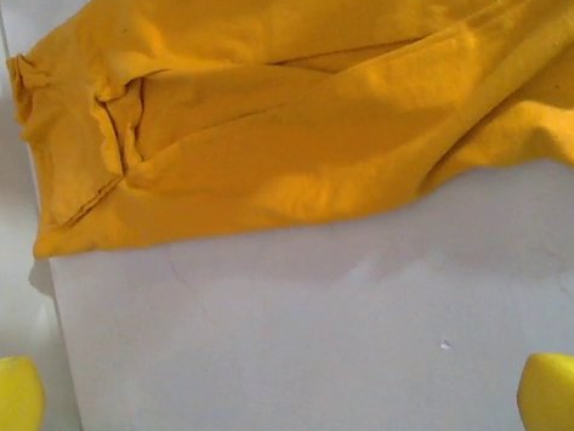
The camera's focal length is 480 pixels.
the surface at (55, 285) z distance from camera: 61.3 cm
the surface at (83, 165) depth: 47.1 cm
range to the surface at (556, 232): 20.8 cm
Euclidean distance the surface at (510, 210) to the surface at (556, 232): 2.1 cm
